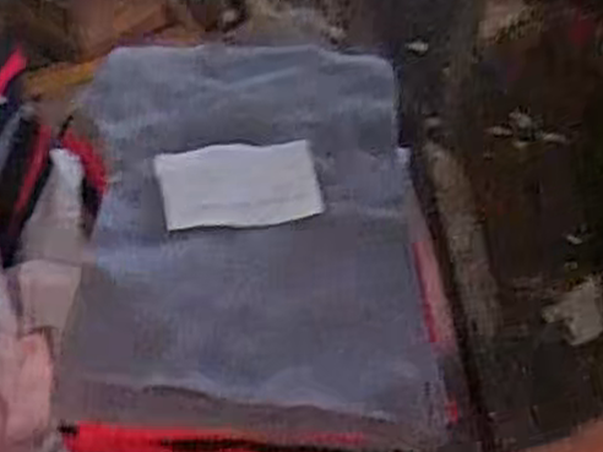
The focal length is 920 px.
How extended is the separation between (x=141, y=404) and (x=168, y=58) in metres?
0.333

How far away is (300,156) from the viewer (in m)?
0.647

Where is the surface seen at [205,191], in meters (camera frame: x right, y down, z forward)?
(-0.066, -0.024, 0.625)

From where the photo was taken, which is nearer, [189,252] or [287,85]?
[189,252]

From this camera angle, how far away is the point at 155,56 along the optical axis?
2.398 feet

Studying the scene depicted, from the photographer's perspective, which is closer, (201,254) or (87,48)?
(201,254)

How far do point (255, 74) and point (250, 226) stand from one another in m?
0.162

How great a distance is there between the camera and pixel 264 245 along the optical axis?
583 millimetres

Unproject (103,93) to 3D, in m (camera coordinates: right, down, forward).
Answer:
(-0.149, -0.100, 0.677)

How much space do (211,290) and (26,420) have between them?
18.1cm

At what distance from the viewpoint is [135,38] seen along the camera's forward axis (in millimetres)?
2206

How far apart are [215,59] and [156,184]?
147mm

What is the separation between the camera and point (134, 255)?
22.42 inches

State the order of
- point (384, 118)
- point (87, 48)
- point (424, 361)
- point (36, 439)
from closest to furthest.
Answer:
point (424, 361), point (36, 439), point (384, 118), point (87, 48)

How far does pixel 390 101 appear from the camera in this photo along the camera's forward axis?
701mm

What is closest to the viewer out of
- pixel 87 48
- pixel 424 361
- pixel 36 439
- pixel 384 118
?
pixel 424 361

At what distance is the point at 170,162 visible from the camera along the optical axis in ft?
2.110

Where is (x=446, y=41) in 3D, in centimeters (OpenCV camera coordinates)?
(30.0, -39.0, 197.6)

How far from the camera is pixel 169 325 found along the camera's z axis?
0.527 meters

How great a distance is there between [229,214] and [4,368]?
204 millimetres

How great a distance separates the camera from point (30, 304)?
74.3cm

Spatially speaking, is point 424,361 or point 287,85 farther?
point 287,85
